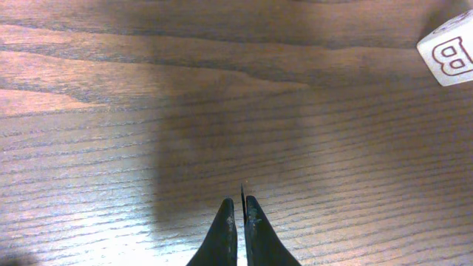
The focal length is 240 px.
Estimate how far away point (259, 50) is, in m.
0.127
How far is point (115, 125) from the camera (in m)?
0.115
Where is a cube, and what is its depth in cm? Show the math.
Pixel: (446, 46)
Edge pixels: (444, 23), (444, 85)
Size in pixels = 85 - 23 = 62 px
Real size ≈ 3.4 cm
Distance from the camera = focal length × real size / size in pixels = 240 × 3.4 / 62 = 13.2 cm
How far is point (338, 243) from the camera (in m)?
0.127
